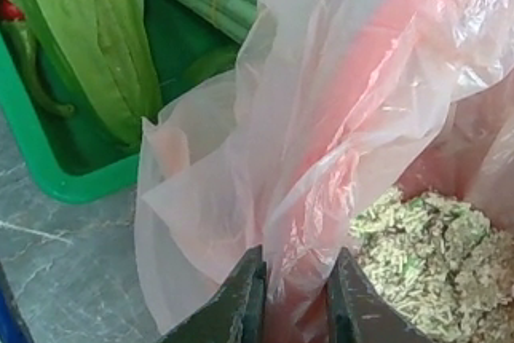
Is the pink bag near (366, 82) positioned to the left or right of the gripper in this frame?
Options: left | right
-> right
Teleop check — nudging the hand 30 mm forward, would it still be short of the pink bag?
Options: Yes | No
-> No
